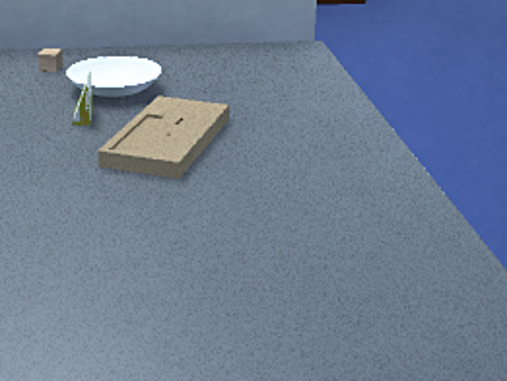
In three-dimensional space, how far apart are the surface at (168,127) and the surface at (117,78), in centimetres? 24.4
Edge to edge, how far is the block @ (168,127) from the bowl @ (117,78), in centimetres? 3.9
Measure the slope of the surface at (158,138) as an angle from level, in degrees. 2
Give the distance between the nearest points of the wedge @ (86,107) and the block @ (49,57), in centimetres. 16.3
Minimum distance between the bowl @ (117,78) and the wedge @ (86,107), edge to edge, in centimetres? 1.3
